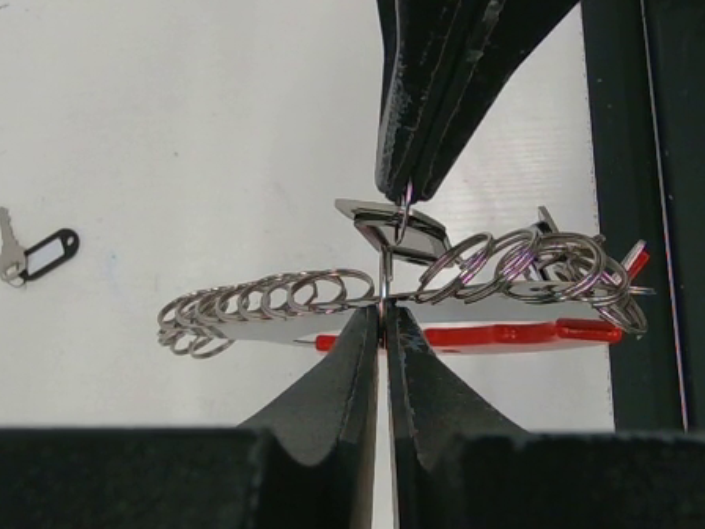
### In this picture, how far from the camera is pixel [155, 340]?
15.3 inches

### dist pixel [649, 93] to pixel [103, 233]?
13.7 inches

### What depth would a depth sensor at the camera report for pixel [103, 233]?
16.2 inches

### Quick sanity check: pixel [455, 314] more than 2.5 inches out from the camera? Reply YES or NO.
YES

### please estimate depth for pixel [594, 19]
13.9 inches

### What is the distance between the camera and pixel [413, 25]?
3.8 inches

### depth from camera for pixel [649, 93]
13.4 inches

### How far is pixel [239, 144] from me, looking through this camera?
15.6 inches

